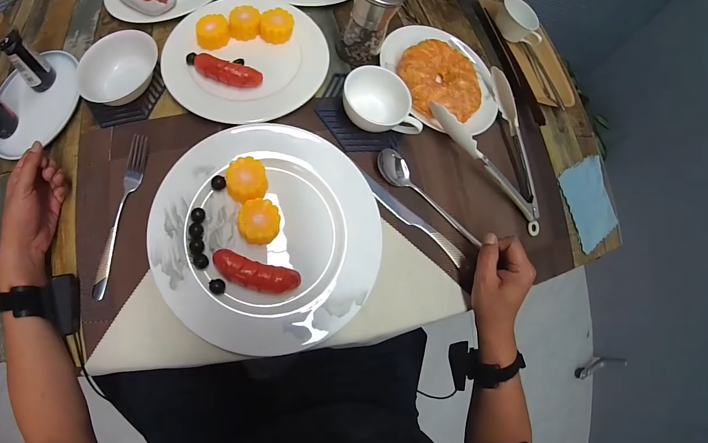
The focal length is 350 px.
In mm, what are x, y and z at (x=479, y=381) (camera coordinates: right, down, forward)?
(179, 215, 416)

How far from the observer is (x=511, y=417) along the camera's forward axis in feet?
1.231

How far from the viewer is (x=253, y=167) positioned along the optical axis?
0.351 metres

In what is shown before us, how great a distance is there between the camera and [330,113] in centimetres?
42.9

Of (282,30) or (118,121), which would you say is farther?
(282,30)

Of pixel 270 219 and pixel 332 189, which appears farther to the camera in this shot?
pixel 332 189

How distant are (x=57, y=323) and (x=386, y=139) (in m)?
0.458

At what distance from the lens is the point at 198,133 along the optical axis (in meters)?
0.369

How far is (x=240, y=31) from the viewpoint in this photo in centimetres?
39.5

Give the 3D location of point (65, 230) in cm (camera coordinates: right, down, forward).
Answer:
(-33.8, 1.5, 30.7)

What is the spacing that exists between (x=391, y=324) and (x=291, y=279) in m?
0.136

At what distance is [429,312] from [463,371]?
0.125 meters

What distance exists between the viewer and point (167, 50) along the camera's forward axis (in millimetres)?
372

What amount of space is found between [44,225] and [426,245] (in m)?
0.461

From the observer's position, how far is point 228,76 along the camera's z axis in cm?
37.5

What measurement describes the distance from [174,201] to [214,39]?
0.222 m

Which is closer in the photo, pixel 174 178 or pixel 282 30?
pixel 174 178

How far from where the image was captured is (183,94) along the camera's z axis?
0.370 meters

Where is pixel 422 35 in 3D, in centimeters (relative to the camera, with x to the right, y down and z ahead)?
(12.2, -29.1, 49.2)

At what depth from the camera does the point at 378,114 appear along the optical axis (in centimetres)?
43.4

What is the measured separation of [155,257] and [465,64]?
1.595ft
